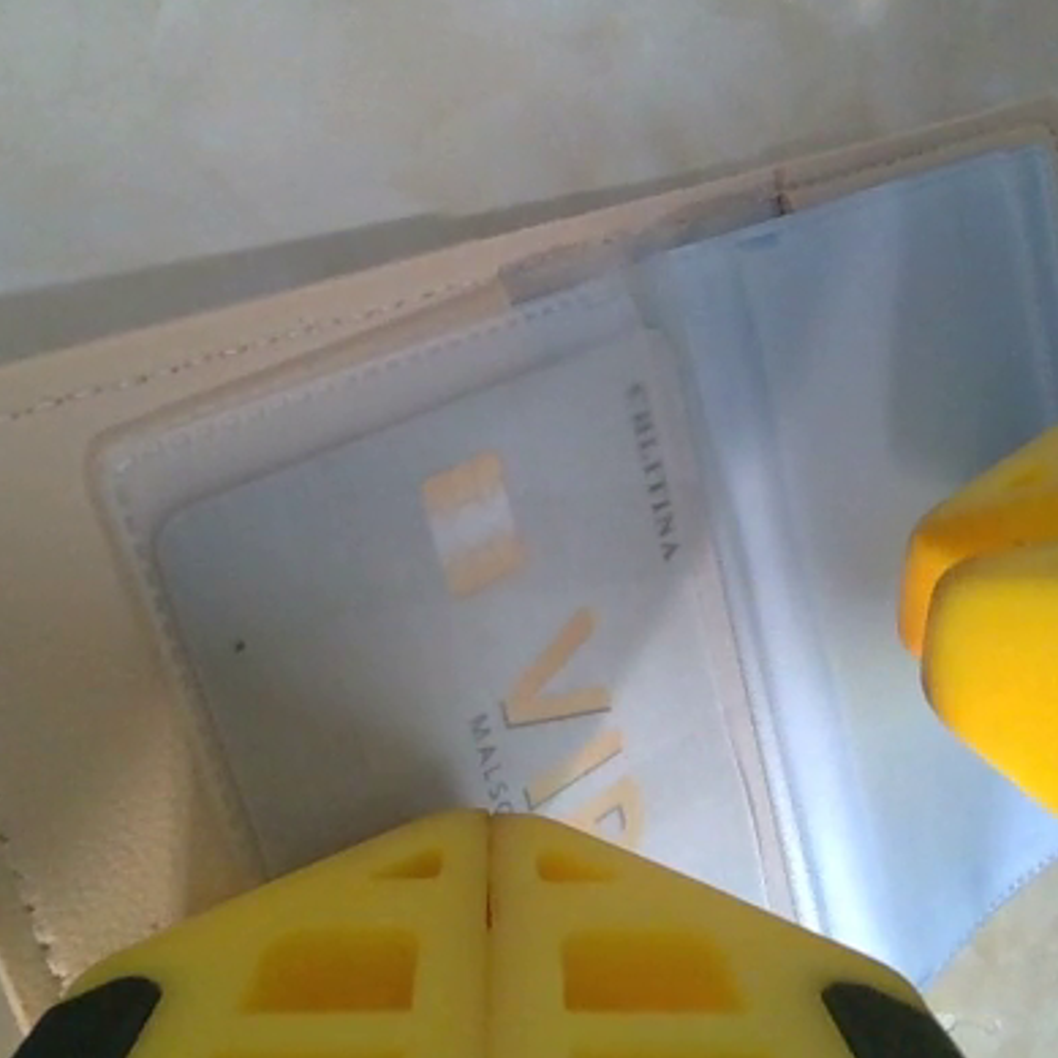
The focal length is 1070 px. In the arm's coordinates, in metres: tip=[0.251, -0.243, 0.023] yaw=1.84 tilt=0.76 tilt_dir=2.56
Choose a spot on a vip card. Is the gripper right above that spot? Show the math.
Vip card: pixel (417, 635)
Going straight down, the gripper lands at: (433, 843)
Error right in the picture ≈ -0.002 m
Error up in the picture ≈ 0.019 m
Picture right, in the arm's axes = (cos(yaw), sin(yaw)) = (cos(1.84), sin(1.84)) = (-0.266, 0.964)
Picture up, in the arm's axes = (-sin(yaw), cos(yaw)) = (-0.964, -0.266)
Move = error right × picture right + error up × picture up = -0.002 × (-0.266, 0.964) + 0.019 × (-0.964, -0.266) = (-0.018, -0.007) m
Target = tip + move = (0.251, -0.243) + (-0.018, -0.007) = (0.233, -0.250) m
Length of the move = √((-0.018)² + (-0.007)²) = 0.019 m
Lined up (within 0.02 m)? 0.019 < 0.02, so yes
